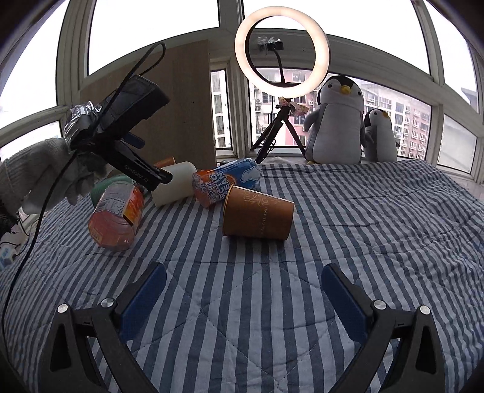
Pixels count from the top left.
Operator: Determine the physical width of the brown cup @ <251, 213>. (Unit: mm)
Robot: Looks like 58 mm.
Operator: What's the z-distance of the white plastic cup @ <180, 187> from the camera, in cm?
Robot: The white plastic cup @ <180, 187> sits about 34.9 cm away.
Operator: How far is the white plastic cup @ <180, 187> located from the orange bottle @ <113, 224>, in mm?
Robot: My estimate is 157 mm.
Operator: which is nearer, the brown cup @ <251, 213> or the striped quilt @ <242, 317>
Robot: The striped quilt sits closer.
